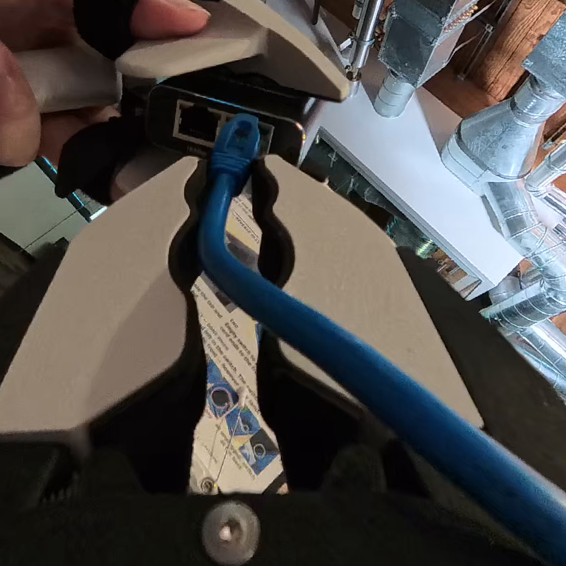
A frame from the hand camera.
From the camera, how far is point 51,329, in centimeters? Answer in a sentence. Point 51,329 is at a depth of 7.8 centimeters.
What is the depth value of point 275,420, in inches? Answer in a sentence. Along the camera's viewing axis, point 275,420 is 3.2 inches out.
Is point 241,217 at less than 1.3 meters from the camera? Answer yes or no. Yes
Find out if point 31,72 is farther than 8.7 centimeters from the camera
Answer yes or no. Yes
